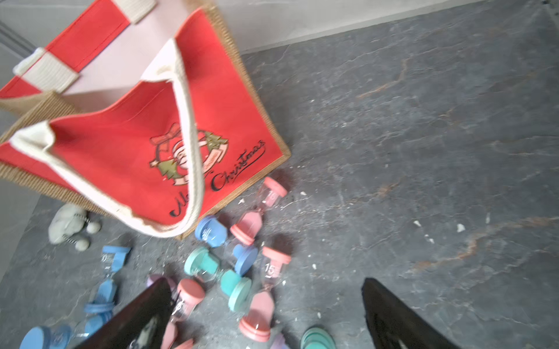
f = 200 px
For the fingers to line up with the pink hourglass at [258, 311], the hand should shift 0.7in left.
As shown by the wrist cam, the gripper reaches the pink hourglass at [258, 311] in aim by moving down.
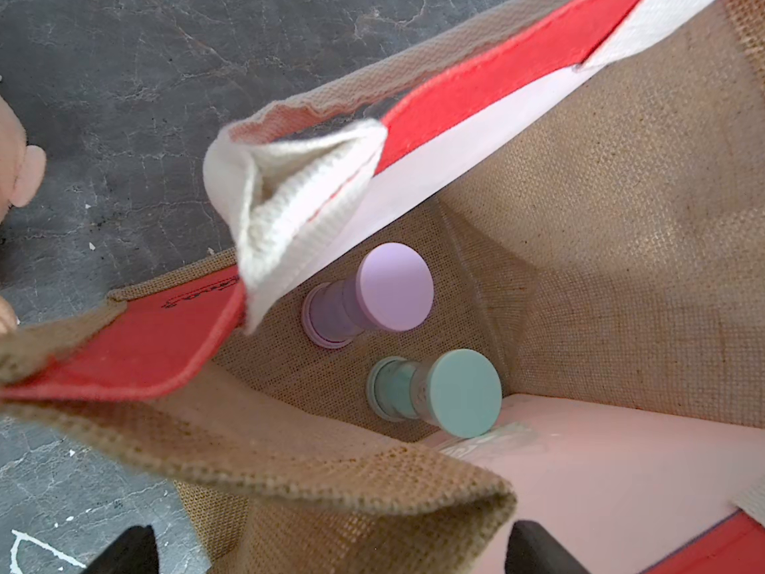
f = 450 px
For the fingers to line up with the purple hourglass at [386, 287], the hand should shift 1.1in right.
